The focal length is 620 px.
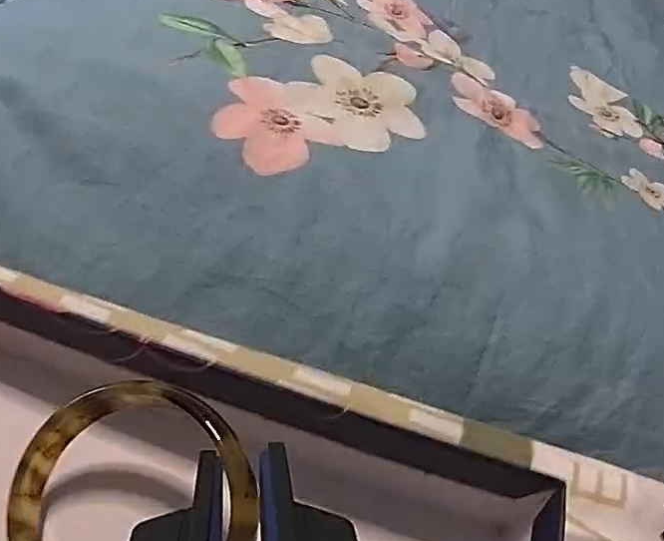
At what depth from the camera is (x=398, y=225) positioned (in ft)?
1.112

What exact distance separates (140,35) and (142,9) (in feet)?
0.135

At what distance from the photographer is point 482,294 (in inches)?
12.66

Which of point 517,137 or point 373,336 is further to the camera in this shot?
point 517,137

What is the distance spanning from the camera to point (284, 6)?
471 mm

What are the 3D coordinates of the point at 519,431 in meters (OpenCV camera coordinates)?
(0.099, 0.081, 0.301)

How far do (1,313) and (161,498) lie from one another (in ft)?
0.219

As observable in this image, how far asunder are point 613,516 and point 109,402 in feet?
0.472

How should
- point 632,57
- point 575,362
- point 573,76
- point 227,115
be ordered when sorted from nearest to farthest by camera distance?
point 575,362 < point 227,115 < point 573,76 < point 632,57

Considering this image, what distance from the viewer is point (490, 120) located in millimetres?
456

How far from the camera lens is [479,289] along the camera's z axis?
323 mm

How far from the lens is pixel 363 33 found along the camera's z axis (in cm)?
48.3

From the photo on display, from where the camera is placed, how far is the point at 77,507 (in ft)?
0.448

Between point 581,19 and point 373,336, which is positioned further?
point 581,19

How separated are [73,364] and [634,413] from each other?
0.286m

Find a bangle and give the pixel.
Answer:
(34, 486)

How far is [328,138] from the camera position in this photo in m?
0.371

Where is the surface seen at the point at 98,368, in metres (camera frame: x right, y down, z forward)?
(-0.061, 0.025, 0.150)
